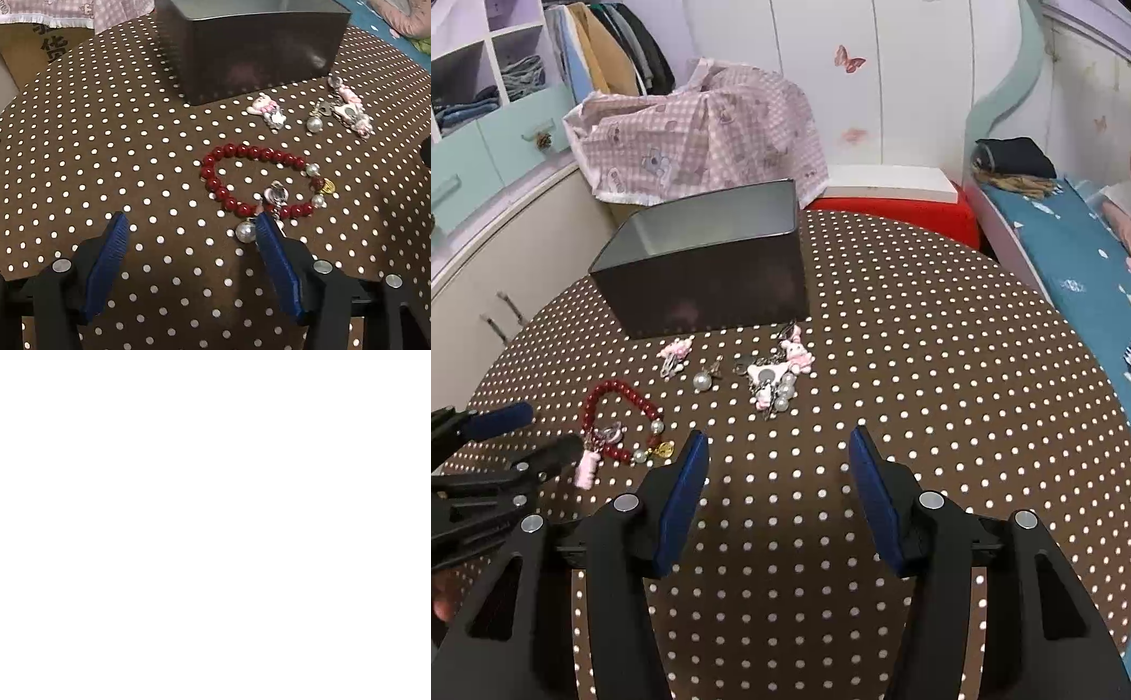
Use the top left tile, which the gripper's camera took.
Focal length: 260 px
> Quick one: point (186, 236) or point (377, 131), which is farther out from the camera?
Point (377, 131) sits farther back.
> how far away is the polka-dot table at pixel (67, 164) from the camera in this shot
15.0 centimeters.
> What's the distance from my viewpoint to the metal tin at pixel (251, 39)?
Estimated at 14.9 centimeters.
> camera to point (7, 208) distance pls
It's about 12.8 centimeters away.
